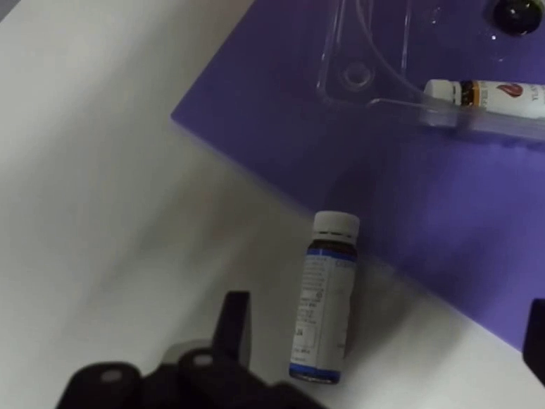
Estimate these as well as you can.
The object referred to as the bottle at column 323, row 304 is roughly 7.8cm long.
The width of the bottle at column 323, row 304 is 2.3cm.
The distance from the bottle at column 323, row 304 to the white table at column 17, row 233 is 15.3cm.
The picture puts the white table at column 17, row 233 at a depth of 25.3cm.
